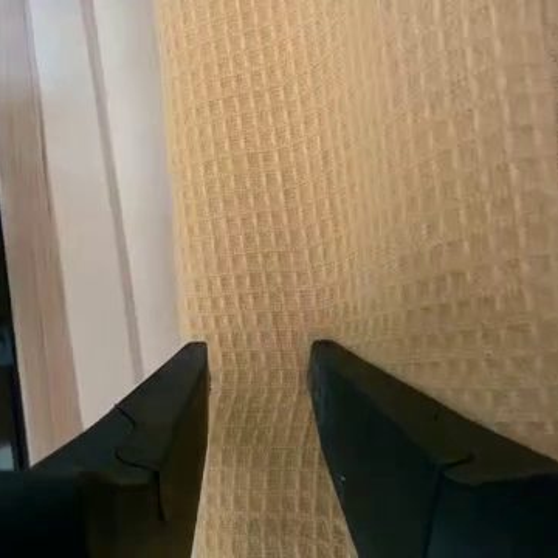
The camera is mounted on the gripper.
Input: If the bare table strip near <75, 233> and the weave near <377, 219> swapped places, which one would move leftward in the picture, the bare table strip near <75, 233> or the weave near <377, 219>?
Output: The weave
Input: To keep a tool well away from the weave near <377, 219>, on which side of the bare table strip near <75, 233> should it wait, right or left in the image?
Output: Left
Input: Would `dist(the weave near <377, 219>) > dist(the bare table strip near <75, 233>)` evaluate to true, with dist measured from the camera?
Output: No
